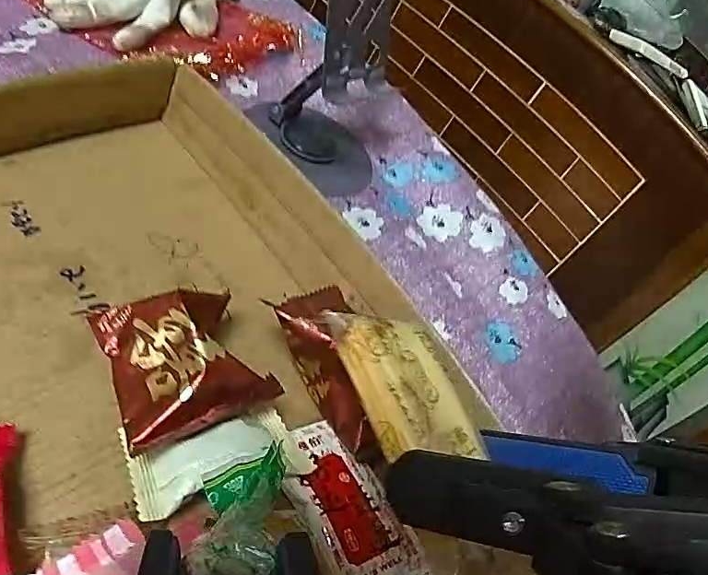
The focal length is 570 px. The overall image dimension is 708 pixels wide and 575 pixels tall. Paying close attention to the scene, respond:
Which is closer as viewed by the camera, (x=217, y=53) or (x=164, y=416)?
(x=164, y=416)

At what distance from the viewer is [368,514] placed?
178mm

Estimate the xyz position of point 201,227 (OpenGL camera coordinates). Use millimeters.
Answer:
(-67, 28, -248)

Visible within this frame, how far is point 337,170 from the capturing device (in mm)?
328

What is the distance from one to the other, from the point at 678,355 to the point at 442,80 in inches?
24.75

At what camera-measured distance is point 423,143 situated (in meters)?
0.350

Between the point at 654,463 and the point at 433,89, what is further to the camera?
the point at 433,89

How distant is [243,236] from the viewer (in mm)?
257

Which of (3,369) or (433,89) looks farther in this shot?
(433,89)

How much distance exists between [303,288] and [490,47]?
2.494 ft

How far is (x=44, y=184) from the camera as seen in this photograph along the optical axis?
0.222m

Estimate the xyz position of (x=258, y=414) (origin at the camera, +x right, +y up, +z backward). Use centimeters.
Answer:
(-3.1, -4.1, -18.0)

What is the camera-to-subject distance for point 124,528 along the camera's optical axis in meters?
0.138

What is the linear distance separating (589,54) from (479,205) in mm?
587

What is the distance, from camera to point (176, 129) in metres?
0.279

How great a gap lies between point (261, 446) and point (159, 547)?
72 mm

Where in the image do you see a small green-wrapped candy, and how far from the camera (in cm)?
(233,557), 10.3 cm

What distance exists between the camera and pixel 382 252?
29.8 centimetres
